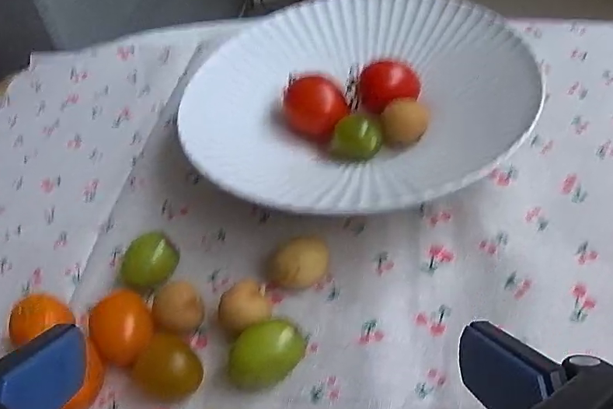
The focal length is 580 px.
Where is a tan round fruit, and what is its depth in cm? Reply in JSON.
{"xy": [175, 305], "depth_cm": 26.7}
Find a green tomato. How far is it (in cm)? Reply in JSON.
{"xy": [266, 351], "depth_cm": 23.7}
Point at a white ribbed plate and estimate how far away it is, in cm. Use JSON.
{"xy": [482, 94], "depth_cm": 31.5}
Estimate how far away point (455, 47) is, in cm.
34.9
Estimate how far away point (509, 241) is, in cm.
27.1
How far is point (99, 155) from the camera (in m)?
0.41
